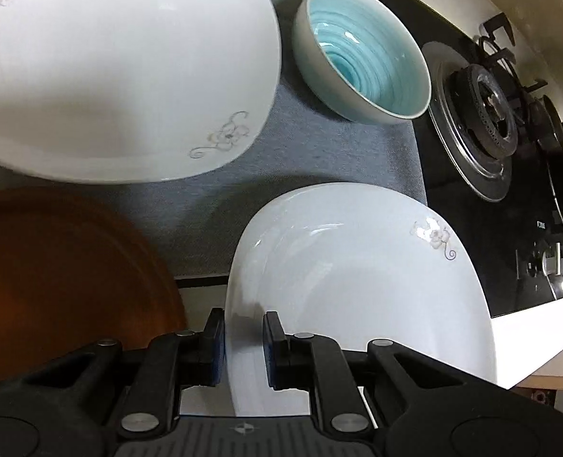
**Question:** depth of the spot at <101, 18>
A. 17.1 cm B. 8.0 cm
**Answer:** A

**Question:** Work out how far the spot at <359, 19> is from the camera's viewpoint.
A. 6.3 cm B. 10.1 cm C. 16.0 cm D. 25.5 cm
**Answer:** D

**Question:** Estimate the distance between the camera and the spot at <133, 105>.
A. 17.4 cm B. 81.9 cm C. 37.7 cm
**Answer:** A

